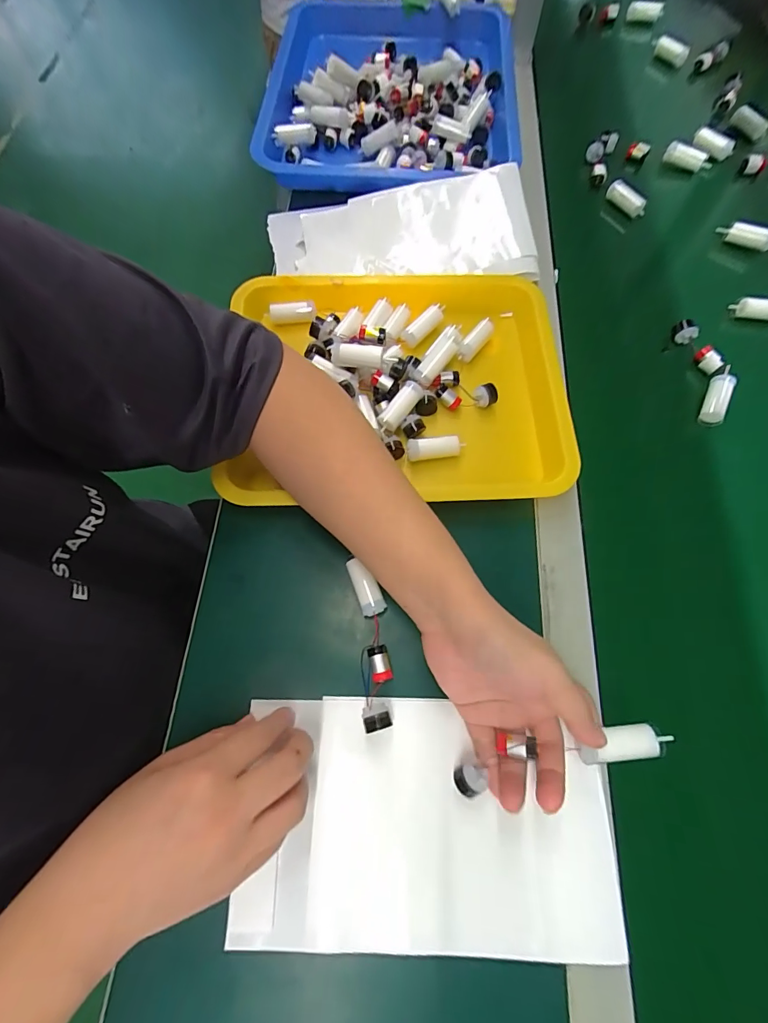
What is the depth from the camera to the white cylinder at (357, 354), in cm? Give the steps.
Edges: (330, 355), (383, 358)
Real size across the view ≈ 5.1 cm
Size in pixels = √((383 - 330)² + (358 - 355)²) = 53 px
Focal length ≈ 420 px
Depth = focal length · real size / size in pixels = 420 · 5.1 / 53 = 40.4 cm
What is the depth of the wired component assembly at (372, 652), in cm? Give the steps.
Edges: (359, 560), (377, 732)
Real size across the view ≈ 13.9 cm
Size in pixels = √((377 - 359)² + (732 - 560)²) = 173 px
Depth = focal length · real size / size in pixels = 420 · 13.9 / 173 = 33.7 cm
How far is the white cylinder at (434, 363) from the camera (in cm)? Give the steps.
Edges: (458, 336), (419, 383)
Real size across the view ≈ 6.0 cm
Size in pixels = √((458 - 419)² + (383 - 336)²) = 61 px
Depth = focal length · real size / size in pixels = 420 · 6.0 / 61 = 41.3 cm
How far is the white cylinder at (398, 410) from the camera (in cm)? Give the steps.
Edges: (418, 384), (382, 431)
Real size across the view ≈ 5.7 cm
Size in pixels = √((418 - 382)² + (431 - 384)²) = 59 px
Depth = focal length · real size / size in pixels = 420 · 5.7 / 59 = 40.6 cm
